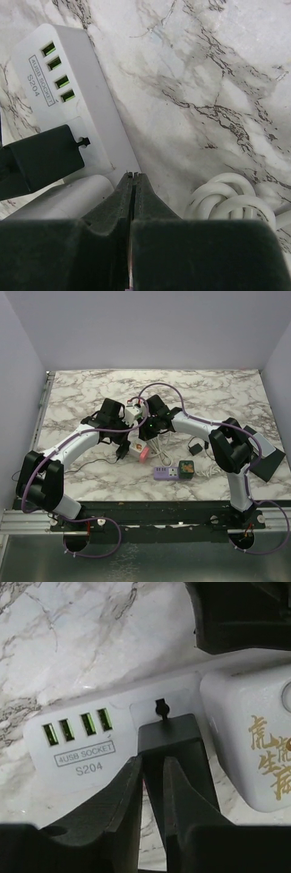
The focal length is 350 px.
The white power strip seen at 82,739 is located 2.4 inches from the end effector's fingertips.
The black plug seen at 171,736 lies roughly 0.7 inches from the fingertips.
